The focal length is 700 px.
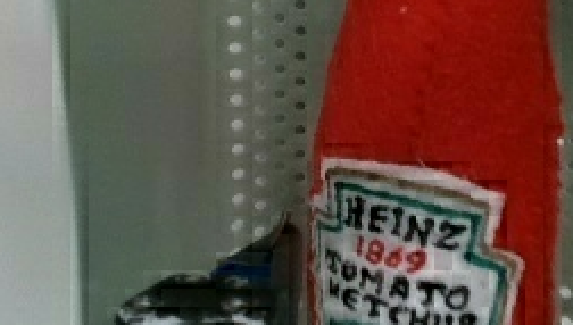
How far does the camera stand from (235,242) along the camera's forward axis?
0.20 meters

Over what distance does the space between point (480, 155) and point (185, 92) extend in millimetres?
83

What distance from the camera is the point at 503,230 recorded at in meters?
0.17

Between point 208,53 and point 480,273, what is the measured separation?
93 mm

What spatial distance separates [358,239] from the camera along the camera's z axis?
168 mm

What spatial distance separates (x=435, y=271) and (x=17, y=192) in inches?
4.60

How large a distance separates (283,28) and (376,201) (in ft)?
0.19

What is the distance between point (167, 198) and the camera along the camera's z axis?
19.9cm

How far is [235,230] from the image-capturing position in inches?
7.84

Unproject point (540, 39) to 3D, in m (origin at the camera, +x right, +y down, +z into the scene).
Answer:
(0.061, -0.029, 0.164)

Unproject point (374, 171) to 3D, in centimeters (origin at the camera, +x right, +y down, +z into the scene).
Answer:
(2.1, 0.2, 16.5)

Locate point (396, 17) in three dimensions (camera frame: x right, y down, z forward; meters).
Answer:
(0.026, -0.034, 0.161)

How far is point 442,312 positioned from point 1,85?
134mm

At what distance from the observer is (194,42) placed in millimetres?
195

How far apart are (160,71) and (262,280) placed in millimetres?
88

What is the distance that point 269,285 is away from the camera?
0.12 meters

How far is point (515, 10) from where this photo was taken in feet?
0.53

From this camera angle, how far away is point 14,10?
0.20 meters
